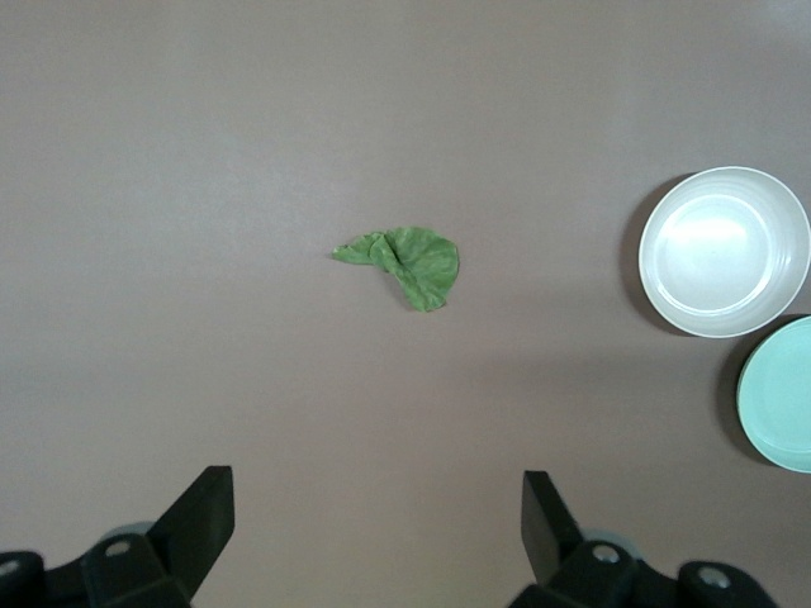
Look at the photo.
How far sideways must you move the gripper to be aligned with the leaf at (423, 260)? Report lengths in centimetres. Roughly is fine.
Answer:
right: 3 centimetres
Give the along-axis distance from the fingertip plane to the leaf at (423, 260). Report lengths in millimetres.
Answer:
435 millimetres
